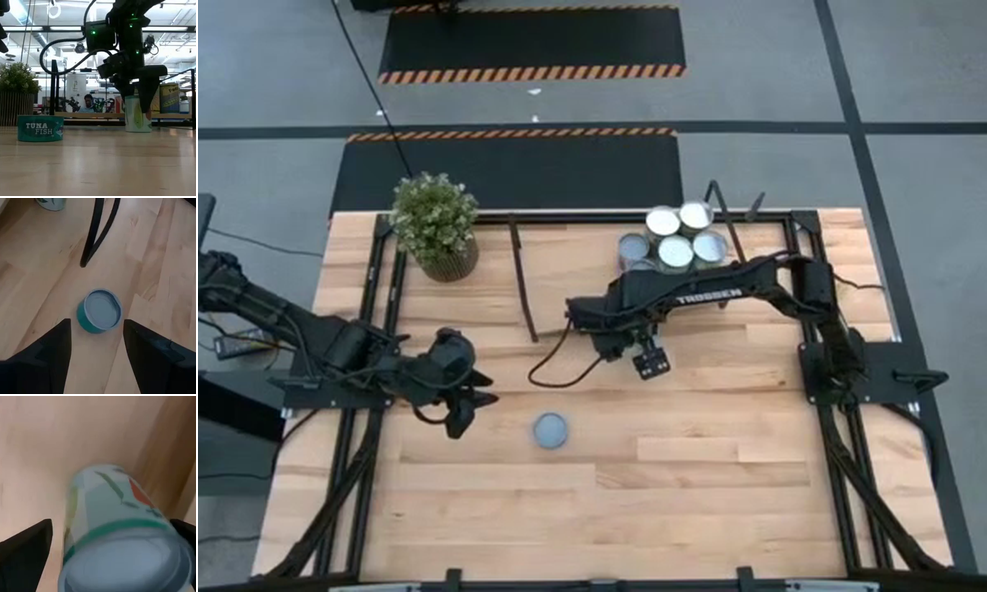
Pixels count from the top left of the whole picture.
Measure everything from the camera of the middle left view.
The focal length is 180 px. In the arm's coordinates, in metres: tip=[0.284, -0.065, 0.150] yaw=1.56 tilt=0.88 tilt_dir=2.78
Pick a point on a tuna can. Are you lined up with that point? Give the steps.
Tuna can: at (99, 310)
Where the gripper would land, going straight down: (46, 359)
Offset right in the image ~ 0.068 m
Offset up in the image ~ 0.072 m
Image right, in the arm's axes = (cos(yaw), sin(yaw)) = (cos(1.56), sin(1.56)) = (0.011, 1.000)
Image up, in the arm's axes = (-sin(yaw), cos(yaw)) = (-1.000, 0.011)
Move = offset right * image right + offset up * image up = 0.068 * (0.011, 1.000) + 0.072 * (-1.000, 0.011) = (-0.071, 0.069) m
Target = tip + move = (0.284, -0.065) + (-0.071, 0.069) = (0.213, 0.004) m
Distance to move = sqrt((-0.071)**2 + 0.069**2) = 0.099 m
Lined up (within 0.02 m)? 0.099 >= 0.02, so no
